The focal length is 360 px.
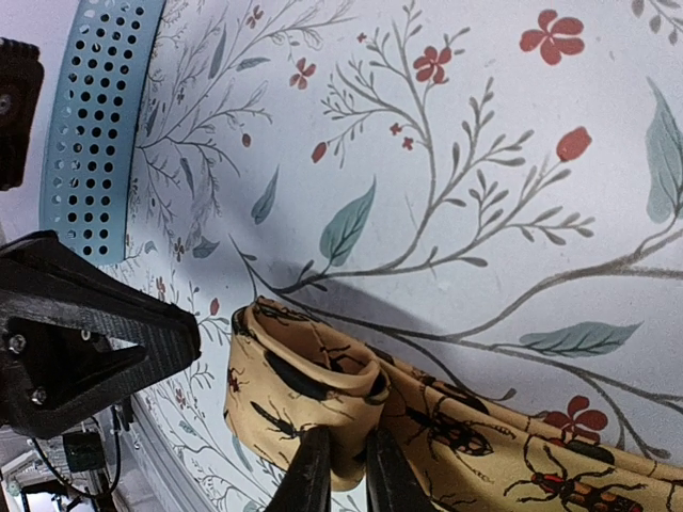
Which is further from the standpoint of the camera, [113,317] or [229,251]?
[229,251]

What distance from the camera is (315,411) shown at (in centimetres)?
8.8

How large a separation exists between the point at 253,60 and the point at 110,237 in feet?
0.743

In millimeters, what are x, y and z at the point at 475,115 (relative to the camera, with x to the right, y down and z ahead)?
(35, -36, 87)

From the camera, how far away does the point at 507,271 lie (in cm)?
8.3

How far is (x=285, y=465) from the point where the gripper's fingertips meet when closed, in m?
0.025

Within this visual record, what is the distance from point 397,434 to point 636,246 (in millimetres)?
80

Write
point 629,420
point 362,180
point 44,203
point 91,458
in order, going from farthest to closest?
point 91,458 → point 44,203 → point 362,180 → point 629,420

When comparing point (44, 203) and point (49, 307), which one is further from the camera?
point (44, 203)

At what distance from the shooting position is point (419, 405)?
0.091 metres

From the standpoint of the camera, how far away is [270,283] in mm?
145

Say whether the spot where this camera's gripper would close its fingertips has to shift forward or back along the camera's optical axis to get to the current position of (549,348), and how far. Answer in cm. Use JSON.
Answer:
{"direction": "back", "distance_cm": 1.8}

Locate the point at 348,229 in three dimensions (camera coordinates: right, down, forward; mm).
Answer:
(2, -8, 117)

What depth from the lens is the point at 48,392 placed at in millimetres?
94

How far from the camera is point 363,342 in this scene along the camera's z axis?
0.114 m

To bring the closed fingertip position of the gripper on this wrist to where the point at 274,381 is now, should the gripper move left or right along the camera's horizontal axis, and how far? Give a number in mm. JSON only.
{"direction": "left", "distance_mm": 21}

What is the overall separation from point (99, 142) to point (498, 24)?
31.1 centimetres

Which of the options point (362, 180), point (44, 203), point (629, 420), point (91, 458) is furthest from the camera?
point (91, 458)

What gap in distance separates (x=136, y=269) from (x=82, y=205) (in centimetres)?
7.6

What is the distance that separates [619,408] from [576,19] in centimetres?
9.4

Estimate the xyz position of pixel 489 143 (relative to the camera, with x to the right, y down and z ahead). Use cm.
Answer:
(3.7, -2.8, 8.5)

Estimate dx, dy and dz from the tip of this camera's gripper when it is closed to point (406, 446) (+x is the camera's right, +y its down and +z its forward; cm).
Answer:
(1.7, 0.3, 0.0)

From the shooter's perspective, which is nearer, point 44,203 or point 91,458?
point 44,203

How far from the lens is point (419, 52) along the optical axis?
0.096 metres

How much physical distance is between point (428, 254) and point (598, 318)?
0.048 metres

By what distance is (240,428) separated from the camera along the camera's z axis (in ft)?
0.367

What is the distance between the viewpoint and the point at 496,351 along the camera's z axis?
8.5 centimetres
